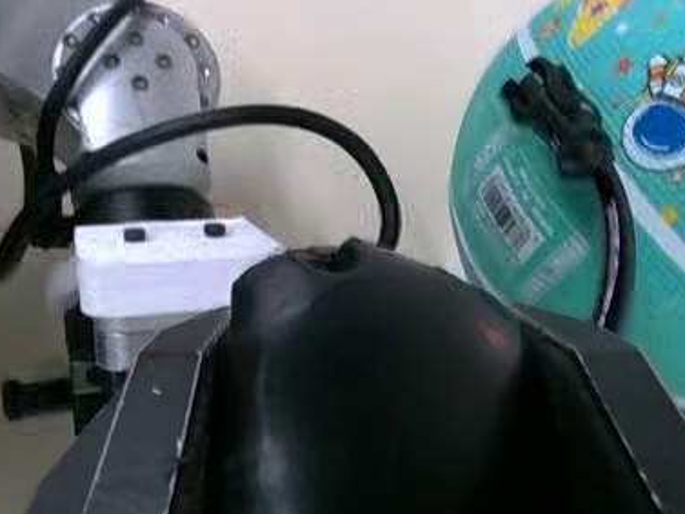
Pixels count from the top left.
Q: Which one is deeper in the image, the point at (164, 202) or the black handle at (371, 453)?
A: The point at (164, 202).
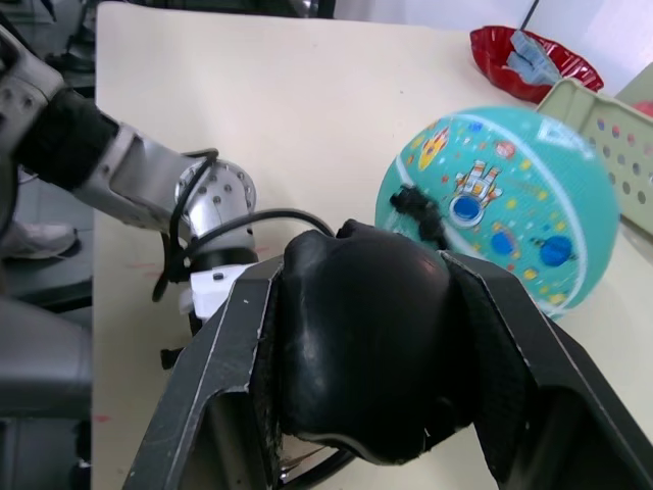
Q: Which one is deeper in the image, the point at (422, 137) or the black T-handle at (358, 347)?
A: The point at (422, 137).
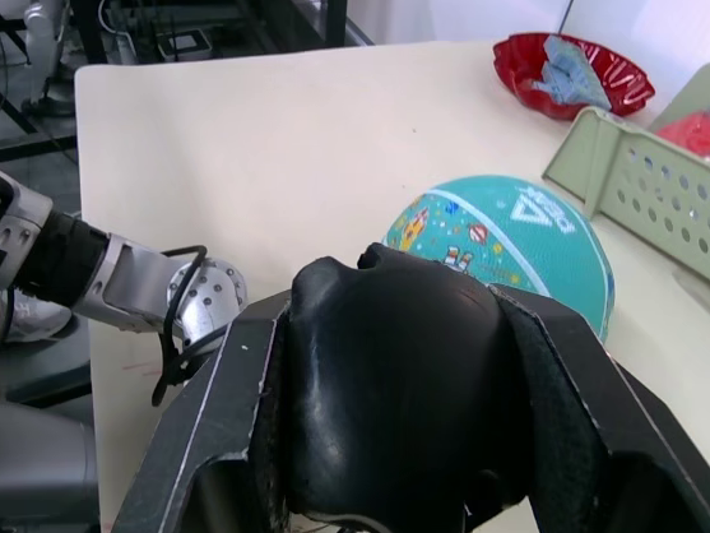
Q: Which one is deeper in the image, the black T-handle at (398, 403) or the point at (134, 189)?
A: The point at (134, 189).
